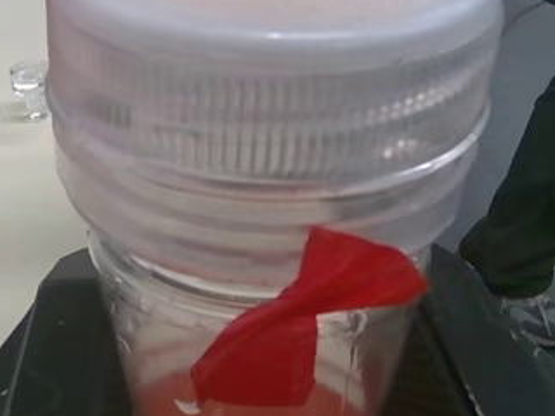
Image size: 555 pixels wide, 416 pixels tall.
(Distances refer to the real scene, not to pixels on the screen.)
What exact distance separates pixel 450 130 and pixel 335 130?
0.036 ft

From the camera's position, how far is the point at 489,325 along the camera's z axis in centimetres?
6.9

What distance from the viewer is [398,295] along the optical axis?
62 millimetres

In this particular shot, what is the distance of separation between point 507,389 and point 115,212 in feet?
0.122

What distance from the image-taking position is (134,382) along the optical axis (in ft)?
0.228

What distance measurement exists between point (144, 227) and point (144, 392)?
0.021m

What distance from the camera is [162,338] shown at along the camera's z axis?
0.064m

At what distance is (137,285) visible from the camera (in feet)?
0.202

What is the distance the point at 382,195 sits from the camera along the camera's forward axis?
5.7 centimetres

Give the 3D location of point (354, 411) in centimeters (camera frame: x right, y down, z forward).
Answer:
(0.8, 2.0, 7.1)

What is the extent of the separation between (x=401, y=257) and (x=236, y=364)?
1.7 centimetres

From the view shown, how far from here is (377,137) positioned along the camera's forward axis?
0.054 m

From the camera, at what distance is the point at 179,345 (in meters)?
0.063

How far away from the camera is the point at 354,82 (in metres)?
0.052

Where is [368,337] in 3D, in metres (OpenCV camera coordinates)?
(0.008, 0.012, 0.066)

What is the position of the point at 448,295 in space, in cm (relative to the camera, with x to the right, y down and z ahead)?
(1.7, 0.9, 7.2)
